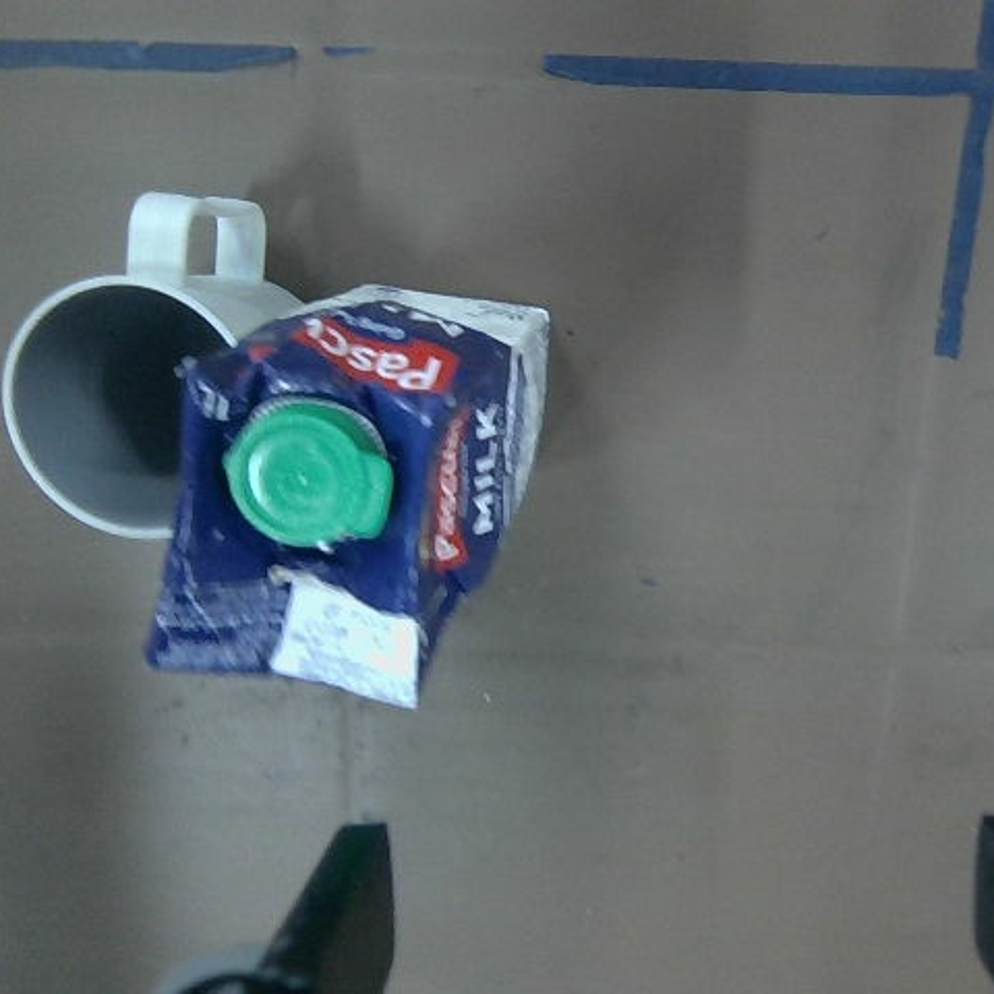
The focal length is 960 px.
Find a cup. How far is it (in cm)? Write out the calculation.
Position in the image: (96, 406)
Edge pixels: (53, 502), (226, 197)
Span in pixels = √((226 − 53)² + (502 − 197)²) = 351 px
Physical span ≈ 11.9 cm
Distance = focal length × physical span / span in pixels = 960 × 11.9 / 351 = 32.5 cm
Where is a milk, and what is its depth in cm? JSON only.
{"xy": [344, 508], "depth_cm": 21.4}
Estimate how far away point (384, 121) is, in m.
0.37
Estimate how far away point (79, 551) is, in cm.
41.6
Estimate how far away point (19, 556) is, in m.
0.42
